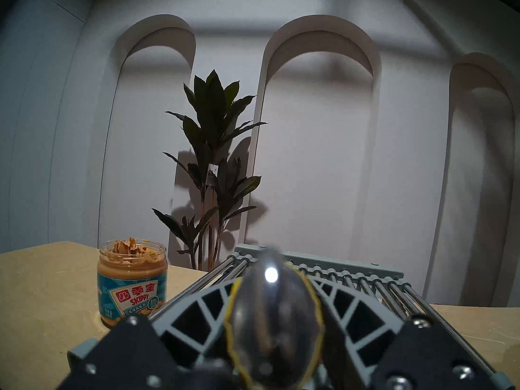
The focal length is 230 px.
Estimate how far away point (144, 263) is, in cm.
22.8
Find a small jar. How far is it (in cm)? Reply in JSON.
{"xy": [130, 279], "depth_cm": 21.6}
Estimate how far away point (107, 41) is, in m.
1.52
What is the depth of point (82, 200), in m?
1.62
